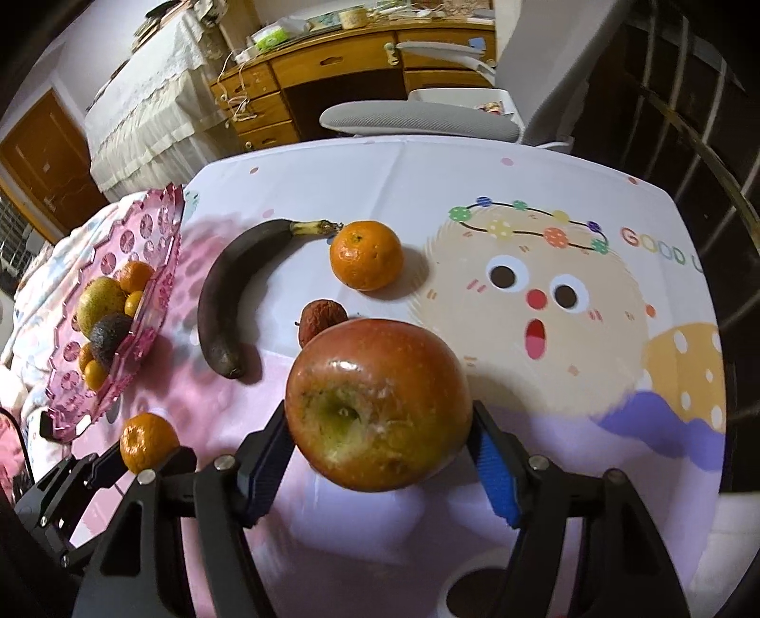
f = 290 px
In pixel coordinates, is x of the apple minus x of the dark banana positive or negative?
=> Positive.
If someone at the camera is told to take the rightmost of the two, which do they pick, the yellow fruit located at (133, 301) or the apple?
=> The apple.
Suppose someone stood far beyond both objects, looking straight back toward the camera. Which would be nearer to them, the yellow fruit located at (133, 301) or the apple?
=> The yellow fruit.
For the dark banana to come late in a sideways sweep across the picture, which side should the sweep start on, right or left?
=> Right.
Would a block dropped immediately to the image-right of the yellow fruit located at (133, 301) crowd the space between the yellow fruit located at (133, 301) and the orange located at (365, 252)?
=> Yes.
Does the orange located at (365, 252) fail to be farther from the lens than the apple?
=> No.
